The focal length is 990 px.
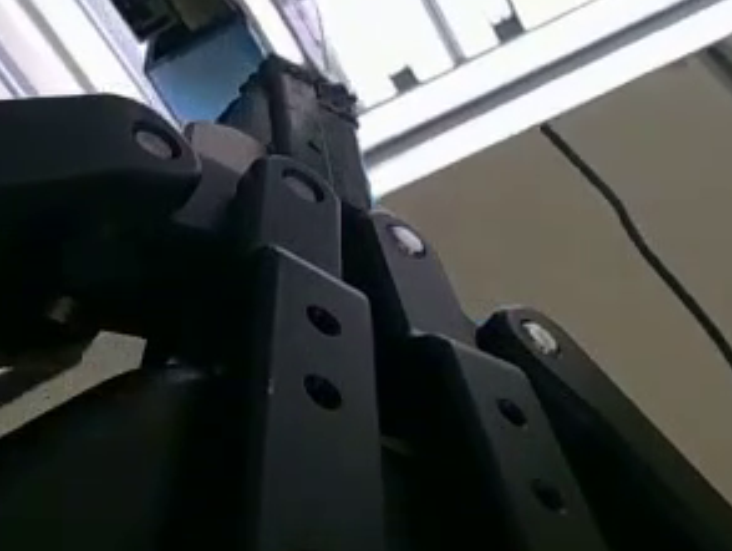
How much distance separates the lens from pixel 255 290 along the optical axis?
0.095 m

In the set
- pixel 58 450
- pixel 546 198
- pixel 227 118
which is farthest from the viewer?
pixel 546 198

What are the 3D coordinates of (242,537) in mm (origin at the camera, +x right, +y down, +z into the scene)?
(-8, 18, 69)

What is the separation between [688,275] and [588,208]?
0.185 meters

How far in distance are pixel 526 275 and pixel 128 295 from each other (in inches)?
54.48

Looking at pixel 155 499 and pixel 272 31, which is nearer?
pixel 155 499

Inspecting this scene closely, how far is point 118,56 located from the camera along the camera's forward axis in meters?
0.331

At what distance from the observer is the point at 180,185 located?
0.108 metres

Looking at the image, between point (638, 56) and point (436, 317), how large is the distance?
0.265m

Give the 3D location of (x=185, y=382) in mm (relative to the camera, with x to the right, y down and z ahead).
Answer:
(-16, 10, 89)

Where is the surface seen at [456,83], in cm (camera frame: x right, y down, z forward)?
(3.2, -6.8, 35.2)

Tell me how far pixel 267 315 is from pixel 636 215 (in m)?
1.356

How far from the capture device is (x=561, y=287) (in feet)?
4.878

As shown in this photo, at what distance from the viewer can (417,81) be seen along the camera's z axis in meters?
0.349

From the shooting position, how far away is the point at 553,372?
0.113 m

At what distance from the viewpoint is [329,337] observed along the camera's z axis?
0.309 ft

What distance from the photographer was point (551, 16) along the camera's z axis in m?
0.338

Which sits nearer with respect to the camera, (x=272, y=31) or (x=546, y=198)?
(x=272, y=31)

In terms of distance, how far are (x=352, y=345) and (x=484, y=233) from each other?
4.362 feet

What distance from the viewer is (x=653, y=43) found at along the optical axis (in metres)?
0.349

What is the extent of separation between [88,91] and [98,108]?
24.3 centimetres

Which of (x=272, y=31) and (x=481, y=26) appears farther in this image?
(x=481, y=26)

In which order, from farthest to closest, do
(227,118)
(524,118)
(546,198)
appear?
(546,198) → (524,118) → (227,118)
